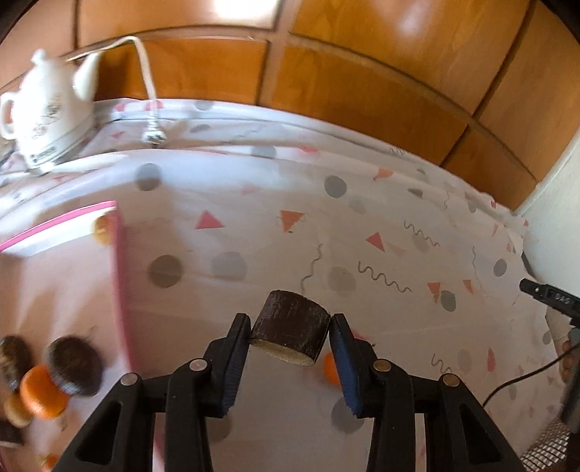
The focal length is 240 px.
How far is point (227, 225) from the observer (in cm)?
21.9

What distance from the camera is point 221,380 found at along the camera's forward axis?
6.5cm

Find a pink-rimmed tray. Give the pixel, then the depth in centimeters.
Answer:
(118, 281), 13.3 centimeters

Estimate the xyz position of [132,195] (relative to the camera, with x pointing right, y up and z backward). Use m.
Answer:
(-0.165, 0.046, -0.208)

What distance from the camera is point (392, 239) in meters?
0.272

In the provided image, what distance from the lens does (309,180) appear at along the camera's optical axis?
28.1 cm

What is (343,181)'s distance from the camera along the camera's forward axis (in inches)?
11.54

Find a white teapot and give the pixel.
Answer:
(45, 111)

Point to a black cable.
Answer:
[522,378]

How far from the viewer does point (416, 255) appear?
267 mm

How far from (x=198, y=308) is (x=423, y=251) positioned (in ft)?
0.886

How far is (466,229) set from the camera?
0.332 metres

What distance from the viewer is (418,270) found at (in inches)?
9.95

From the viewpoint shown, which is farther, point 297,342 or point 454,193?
point 454,193

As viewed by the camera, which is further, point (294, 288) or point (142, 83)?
point (142, 83)

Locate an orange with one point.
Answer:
[330,368]

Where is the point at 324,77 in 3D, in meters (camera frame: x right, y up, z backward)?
(0.054, 0.250, -0.310)

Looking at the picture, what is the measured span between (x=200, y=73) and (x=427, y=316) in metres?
0.458

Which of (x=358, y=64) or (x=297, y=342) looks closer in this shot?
(x=297, y=342)

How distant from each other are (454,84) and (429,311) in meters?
0.382

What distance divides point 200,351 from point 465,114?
1.765 ft
